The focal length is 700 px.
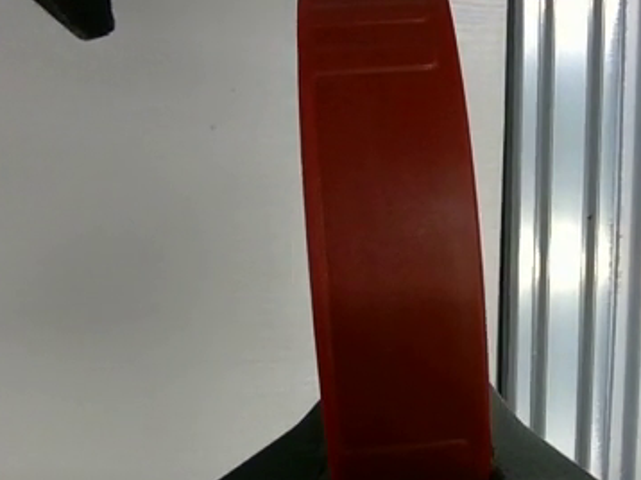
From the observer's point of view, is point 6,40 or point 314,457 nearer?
point 314,457

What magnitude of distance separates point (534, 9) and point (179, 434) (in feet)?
0.99

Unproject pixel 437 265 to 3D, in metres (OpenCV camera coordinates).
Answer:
(0.014, 0.003, 0.081)

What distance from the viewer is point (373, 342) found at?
0.08 meters

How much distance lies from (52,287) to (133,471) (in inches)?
4.09

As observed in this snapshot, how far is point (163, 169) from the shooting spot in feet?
1.21

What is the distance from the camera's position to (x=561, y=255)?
1.286 ft

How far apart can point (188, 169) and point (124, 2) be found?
85 millimetres

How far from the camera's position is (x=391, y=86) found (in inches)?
3.43

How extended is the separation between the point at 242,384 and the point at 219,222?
8.6 centimetres

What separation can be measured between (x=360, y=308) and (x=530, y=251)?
33.0 cm

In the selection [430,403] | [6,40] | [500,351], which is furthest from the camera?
[500,351]

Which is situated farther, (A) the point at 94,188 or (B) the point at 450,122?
(A) the point at 94,188

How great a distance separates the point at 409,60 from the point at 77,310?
314mm

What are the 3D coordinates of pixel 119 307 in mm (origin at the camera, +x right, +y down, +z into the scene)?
(-101, 35, 369)

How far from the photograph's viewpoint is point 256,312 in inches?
14.84

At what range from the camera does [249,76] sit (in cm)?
37.2

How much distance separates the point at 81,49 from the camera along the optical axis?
363 millimetres

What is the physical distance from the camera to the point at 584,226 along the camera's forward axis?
0.40m

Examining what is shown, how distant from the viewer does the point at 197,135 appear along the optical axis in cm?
37.0

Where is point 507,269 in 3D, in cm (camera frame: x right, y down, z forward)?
(10.8, 1.7, 39.4)

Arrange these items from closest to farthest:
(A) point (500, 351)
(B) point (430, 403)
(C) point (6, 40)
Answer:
(B) point (430, 403) → (C) point (6, 40) → (A) point (500, 351)

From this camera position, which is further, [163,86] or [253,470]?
[163,86]
